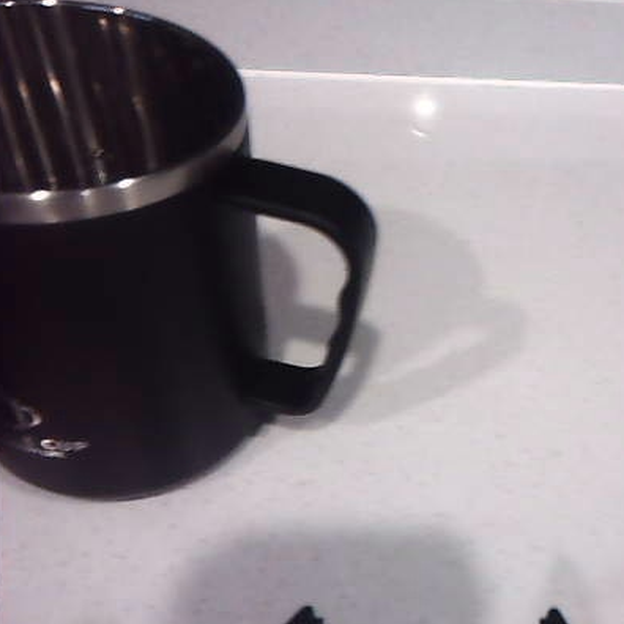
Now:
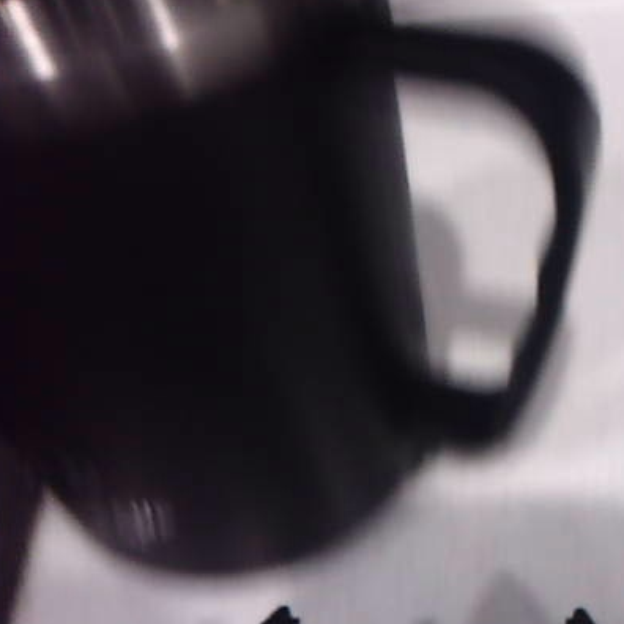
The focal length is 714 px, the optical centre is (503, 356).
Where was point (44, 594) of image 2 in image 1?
out of view
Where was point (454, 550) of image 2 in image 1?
[282, 483]
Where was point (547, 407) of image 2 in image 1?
[355, 389]
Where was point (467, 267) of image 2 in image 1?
[300, 285]
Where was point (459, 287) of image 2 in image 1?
[294, 300]
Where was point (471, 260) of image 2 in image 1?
[304, 281]
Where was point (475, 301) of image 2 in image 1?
[305, 312]
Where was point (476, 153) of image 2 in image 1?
hidden
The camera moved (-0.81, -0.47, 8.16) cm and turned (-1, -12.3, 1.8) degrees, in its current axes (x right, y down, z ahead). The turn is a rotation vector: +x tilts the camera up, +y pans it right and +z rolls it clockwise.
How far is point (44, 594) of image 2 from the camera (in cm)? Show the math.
In image 1: out of view, so can't triangulate
Depth by eye ≈ 14.9 cm
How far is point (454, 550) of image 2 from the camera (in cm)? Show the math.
In image 1: (282, 483)
Lens distortion: small
Corrected for the turn = (282, 483) rotated by (1, 12.3, -1.8) degrees = (446, 469)
Parallax in y = 469 − 550 = -81 px
Pixels from centre = 469 − 356 = 113 px
Depth = (focal length × move down − pixels from centre × move ahead) / parallax = (714 × (-0.47) − 113 × 8.16) / (-81) = (-335.58 − 922.08) / (-81) = -1257.66 / (-81) = 15.5 cm
